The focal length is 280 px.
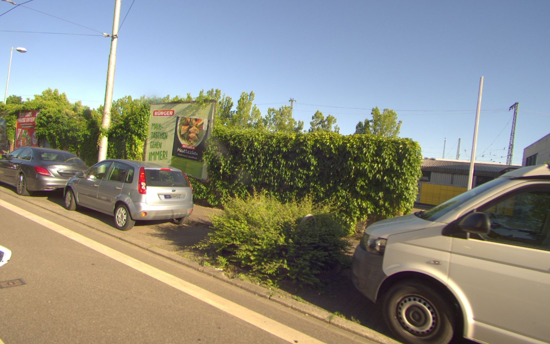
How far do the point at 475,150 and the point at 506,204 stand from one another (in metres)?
10.6

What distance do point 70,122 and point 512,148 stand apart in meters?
81.7

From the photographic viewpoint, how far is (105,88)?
1251cm

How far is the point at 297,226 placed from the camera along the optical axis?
15.4 feet

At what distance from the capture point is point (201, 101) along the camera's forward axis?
32.3ft

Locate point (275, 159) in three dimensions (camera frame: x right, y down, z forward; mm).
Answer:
(-26, -548, 8154)

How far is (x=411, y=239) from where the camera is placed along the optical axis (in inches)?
119

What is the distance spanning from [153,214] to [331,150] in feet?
14.7

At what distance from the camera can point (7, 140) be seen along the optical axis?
64.0 feet

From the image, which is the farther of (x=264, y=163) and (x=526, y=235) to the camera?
(x=264, y=163)

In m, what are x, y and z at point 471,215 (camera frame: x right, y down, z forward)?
(1.93, 0.34, 2.80)

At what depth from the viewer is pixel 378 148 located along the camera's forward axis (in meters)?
6.71

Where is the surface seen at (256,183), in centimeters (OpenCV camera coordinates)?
(-60, 12, 872)

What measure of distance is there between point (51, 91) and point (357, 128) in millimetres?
72962

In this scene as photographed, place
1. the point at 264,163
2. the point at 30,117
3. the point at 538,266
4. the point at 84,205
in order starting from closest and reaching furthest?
the point at 538,266
the point at 84,205
the point at 264,163
the point at 30,117

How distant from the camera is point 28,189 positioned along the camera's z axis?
8.18 metres

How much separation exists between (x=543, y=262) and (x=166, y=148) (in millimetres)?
10942

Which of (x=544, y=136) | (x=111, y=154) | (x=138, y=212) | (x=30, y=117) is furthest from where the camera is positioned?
(x=544, y=136)

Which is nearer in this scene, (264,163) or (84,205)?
(84,205)

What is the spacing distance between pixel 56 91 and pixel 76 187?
76.7 metres

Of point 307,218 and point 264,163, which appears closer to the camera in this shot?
point 307,218

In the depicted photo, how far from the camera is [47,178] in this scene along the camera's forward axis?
26.8ft

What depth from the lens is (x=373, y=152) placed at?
6715 mm
